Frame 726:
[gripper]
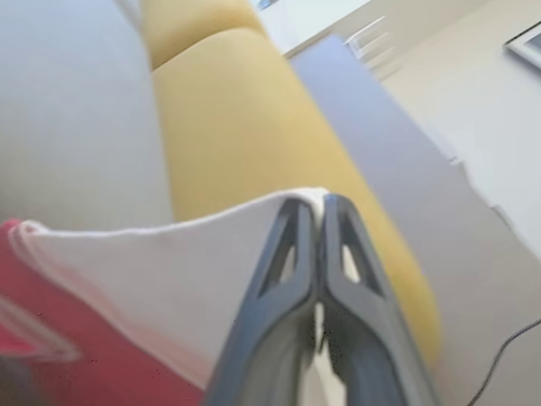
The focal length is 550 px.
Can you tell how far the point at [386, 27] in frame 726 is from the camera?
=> Approx. 6.5 ft
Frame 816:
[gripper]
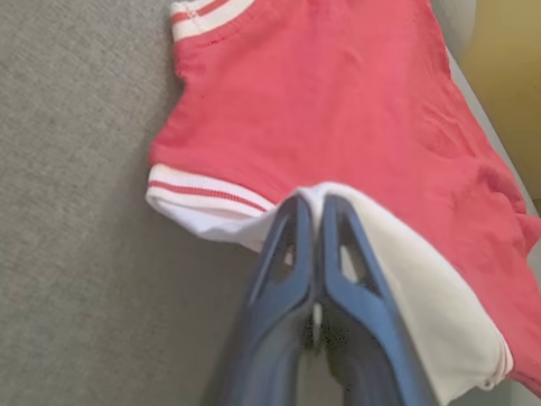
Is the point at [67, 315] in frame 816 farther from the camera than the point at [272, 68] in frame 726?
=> No
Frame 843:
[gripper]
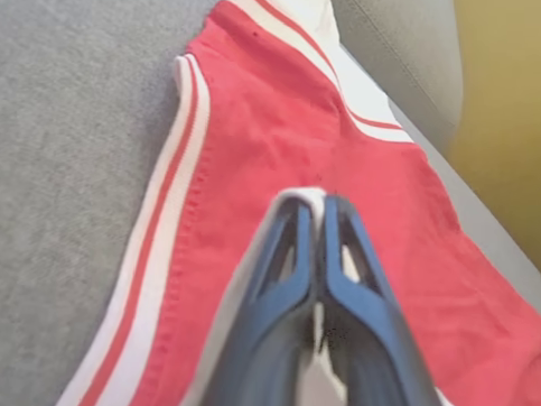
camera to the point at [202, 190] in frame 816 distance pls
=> Approx. 0.7 ft
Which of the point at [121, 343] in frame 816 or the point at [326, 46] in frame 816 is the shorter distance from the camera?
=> The point at [121, 343] in frame 816
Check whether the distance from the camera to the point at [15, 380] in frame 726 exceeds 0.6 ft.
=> Yes
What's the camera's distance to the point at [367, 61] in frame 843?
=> Approx. 1.8 ft
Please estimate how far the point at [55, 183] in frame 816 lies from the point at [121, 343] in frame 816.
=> Approx. 0.2 ft
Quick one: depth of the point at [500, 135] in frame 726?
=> Approx. 5.1 ft
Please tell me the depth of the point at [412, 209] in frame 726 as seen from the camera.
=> Approx. 4.1 ft
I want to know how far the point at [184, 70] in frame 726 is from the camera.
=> Approx. 5.0 ft
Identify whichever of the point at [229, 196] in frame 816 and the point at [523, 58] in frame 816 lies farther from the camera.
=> The point at [523, 58] in frame 816
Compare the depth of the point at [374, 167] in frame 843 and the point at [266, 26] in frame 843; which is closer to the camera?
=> The point at [266, 26] in frame 843
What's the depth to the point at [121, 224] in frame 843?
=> Approx. 0.5 ft
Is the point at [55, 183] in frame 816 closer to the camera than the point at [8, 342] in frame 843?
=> No
